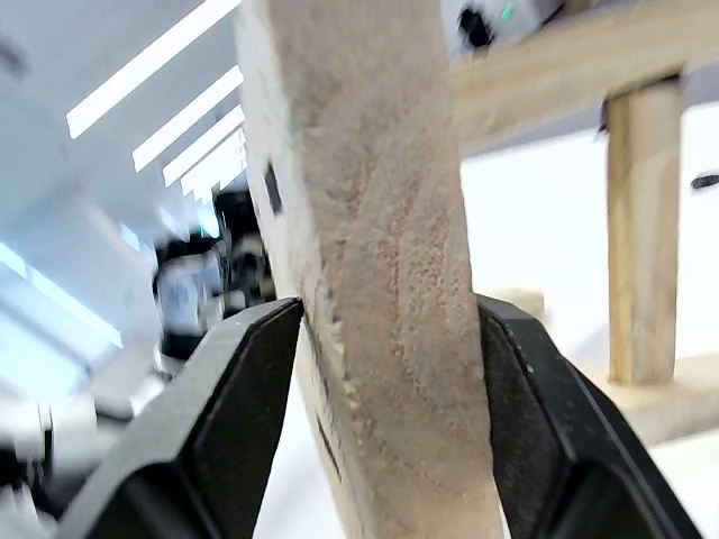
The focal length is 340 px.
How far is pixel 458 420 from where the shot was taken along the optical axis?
0.260 feet

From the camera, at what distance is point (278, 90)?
0.07m

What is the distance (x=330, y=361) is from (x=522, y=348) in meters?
0.04

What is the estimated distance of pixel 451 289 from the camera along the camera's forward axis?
74mm

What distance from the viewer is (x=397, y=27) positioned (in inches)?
2.55

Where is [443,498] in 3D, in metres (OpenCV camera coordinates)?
(0.017, 0.051, 0.083)

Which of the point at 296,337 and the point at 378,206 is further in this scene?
the point at 296,337

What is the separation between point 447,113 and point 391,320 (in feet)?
0.14

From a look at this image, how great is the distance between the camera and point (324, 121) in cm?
6.5

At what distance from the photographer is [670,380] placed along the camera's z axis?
0.18m

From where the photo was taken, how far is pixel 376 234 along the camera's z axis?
69 mm

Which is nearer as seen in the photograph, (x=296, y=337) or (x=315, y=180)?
(x=315, y=180)

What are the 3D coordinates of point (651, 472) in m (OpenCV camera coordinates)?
(0.041, 0.027, 0.050)

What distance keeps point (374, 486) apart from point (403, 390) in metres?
0.03

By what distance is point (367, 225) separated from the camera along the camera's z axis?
6.9 centimetres

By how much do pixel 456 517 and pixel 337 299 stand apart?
6.3 cm

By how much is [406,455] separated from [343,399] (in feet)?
0.06

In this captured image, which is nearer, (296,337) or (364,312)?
(364,312)

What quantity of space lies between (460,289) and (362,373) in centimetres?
2.8

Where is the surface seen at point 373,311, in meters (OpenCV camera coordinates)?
(0.001, 0.005, 0.071)

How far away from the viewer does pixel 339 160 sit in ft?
0.22
